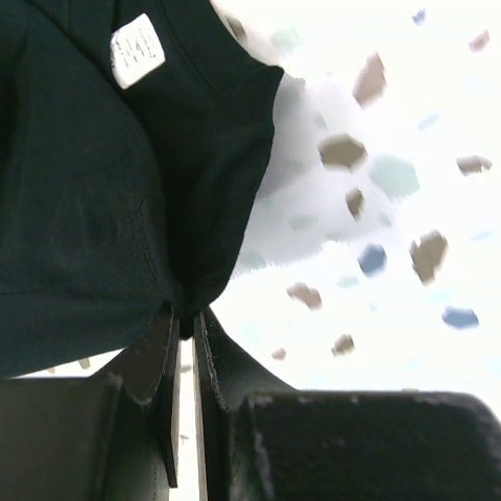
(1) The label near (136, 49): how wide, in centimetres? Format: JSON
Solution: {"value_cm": 2.8}
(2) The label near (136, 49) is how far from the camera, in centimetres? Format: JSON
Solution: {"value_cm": 21.2}
